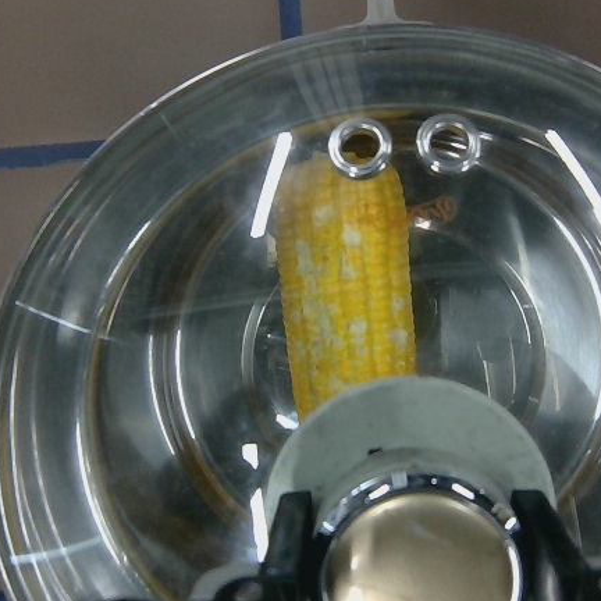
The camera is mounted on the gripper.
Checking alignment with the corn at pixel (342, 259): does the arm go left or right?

Left.

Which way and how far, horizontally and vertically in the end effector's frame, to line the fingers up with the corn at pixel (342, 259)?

Left by 0.7 in and up by 2.5 in.

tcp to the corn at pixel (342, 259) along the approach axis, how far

2.6 in.

